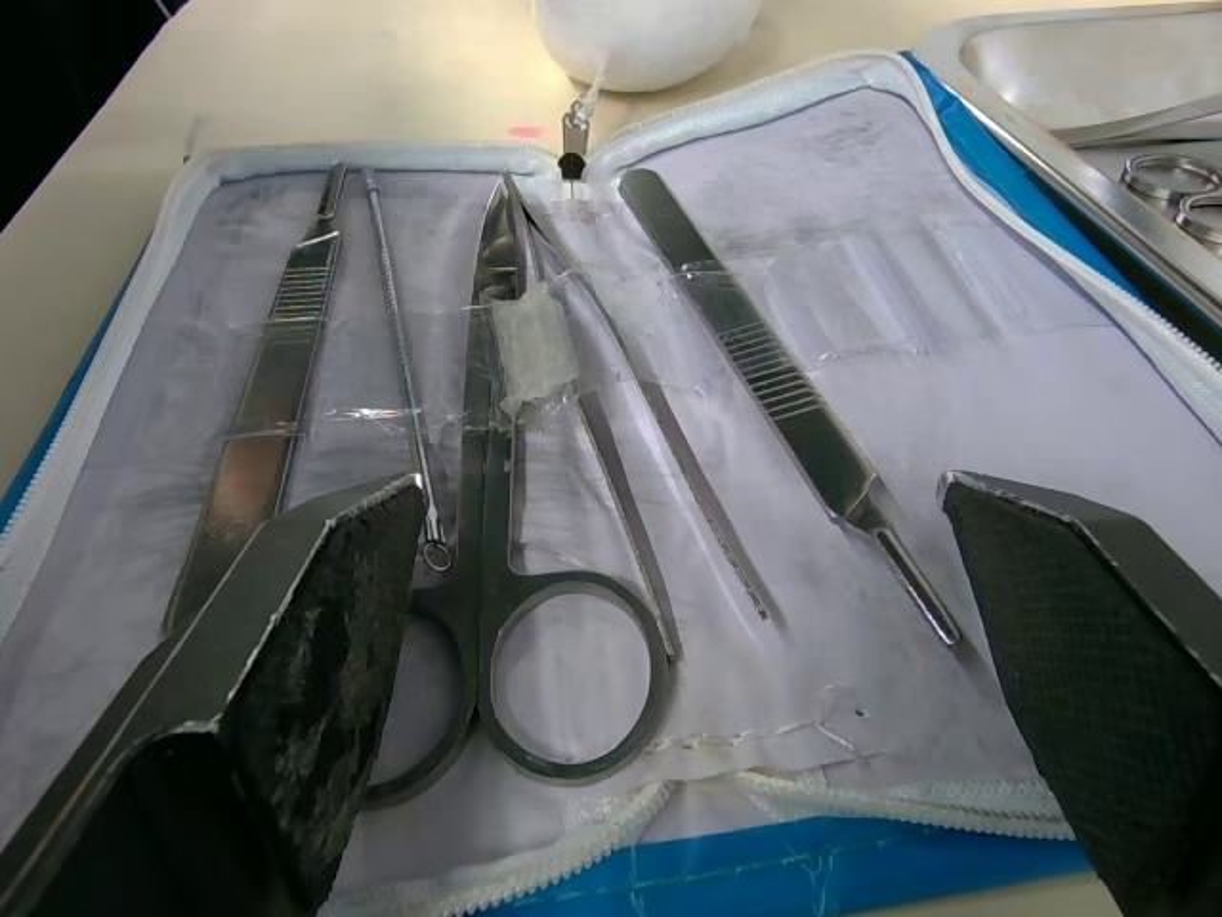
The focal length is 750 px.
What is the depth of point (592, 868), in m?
0.077
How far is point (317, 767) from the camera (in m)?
0.073
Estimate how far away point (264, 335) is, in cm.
12.8
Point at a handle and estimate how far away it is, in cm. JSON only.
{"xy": [913, 581], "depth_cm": 9.4}
